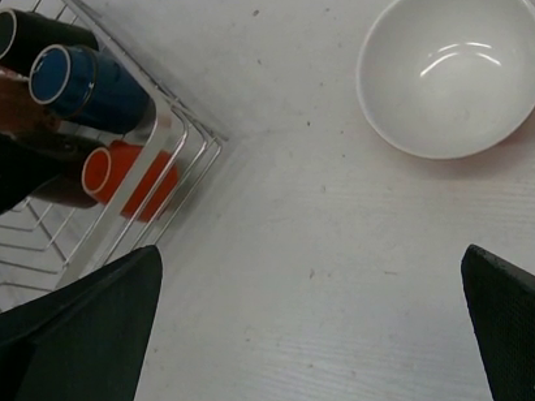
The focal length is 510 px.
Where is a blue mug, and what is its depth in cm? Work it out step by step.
Pixel: (81, 82)
Edge pixels: (77, 122), (101, 54)
Apparent size = √((101 − 77)² + (122 − 54)²) = 72 px
True size ≈ 6.0 cm
Distance = focal length × true size / apparent size = 510 × 6.0 / 72 = 42.5 cm
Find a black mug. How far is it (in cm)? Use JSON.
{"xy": [20, 34], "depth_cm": 43.7}
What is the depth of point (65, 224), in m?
0.524
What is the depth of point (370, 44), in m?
0.337
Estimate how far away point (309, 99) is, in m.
0.415
